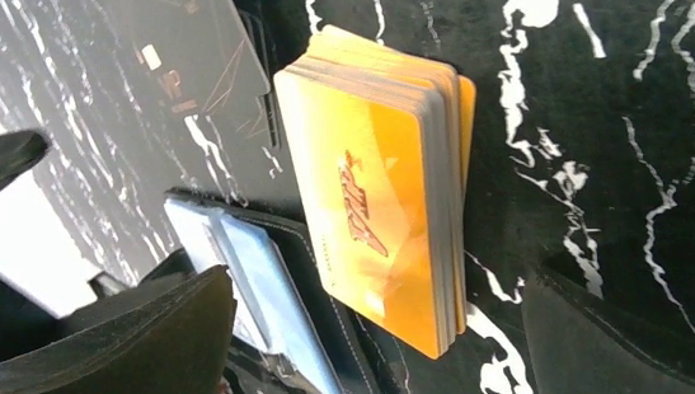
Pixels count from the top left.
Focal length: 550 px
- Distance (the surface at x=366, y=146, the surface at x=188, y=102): 10 cm.
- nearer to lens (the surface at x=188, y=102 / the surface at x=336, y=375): The surface at x=188, y=102.
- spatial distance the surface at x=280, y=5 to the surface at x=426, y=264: 9 cm.
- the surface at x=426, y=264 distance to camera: 15 cm.
